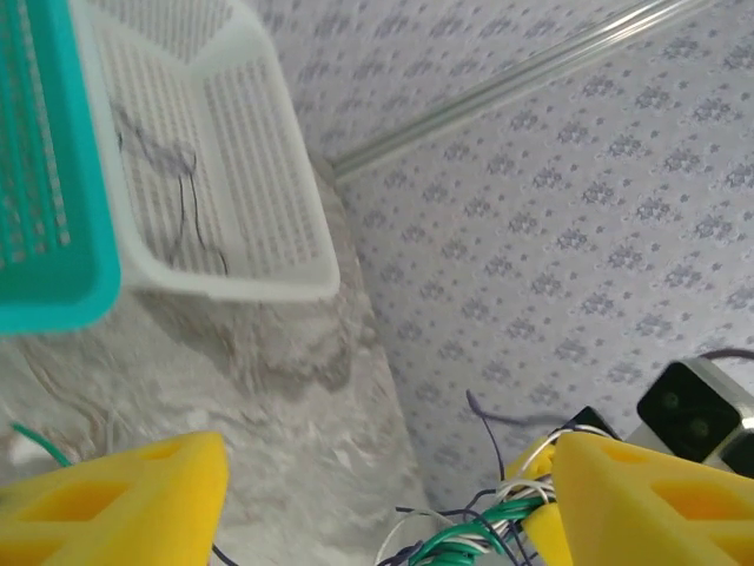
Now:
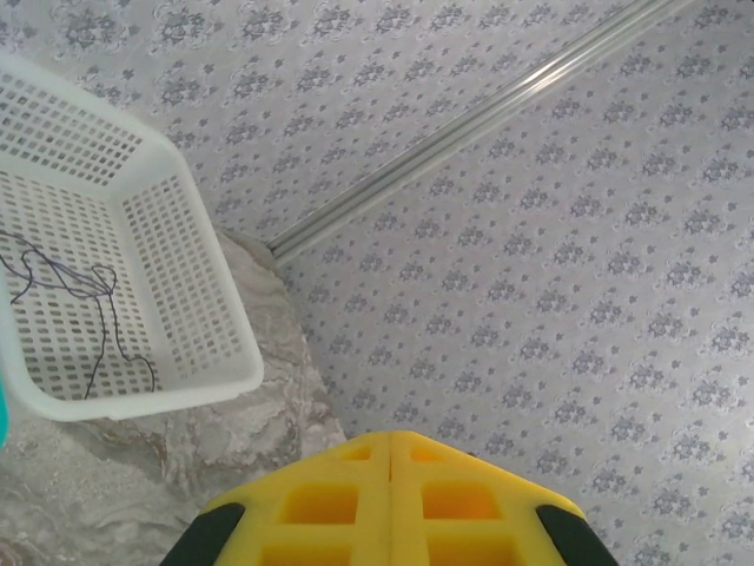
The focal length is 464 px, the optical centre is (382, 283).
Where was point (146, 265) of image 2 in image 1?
[223, 151]
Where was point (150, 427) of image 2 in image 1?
[220, 320]
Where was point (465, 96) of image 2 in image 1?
[573, 19]
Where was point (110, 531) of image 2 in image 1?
[183, 414]
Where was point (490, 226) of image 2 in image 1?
[571, 170]
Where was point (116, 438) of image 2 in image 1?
[190, 324]
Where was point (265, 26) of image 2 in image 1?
out of view
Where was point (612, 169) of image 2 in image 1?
[721, 122]
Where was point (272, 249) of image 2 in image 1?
[334, 165]
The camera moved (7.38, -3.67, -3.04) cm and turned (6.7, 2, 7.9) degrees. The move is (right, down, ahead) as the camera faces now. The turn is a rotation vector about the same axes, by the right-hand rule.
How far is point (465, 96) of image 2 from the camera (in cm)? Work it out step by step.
Same point in image 1: (573, 19)
Lens distortion: small
With the camera's turn undone = (573, 19) rotated by (-6.7, -2, -7.9) degrees = (512, 69)
Shift in x = 512 - 465 = 47 px
Pixels from centre = 512 - 382 = 130 px
Depth = (focal length * move right - pixels from centre * move ahead) / shift = (464 * 7.38 - 130 * (-3.04)) / 47 = (3424.32 - (-395.2)) / 47 = 3819.52 / 47 = 81.3 cm
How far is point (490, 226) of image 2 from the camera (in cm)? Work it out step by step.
Same point in image 1: (571, 170)
Lens distortion: small
With the camera's turn undone = (571, 170) rotated by (-6.7, -2, -7.9) degrees = (535, 204)
Shift in x = 535 - 490 = 45 px
Pixels from centre = 535 - 382 = 153 px
Depth = (focal length * move right - pixels from centre * move ahead) / shift = (464 * 7.38 - 153 * (-3.04)) / 45 = (3424.32 - (-465.12)) / 45 = 3889.44 / 45 = 86.4 cm
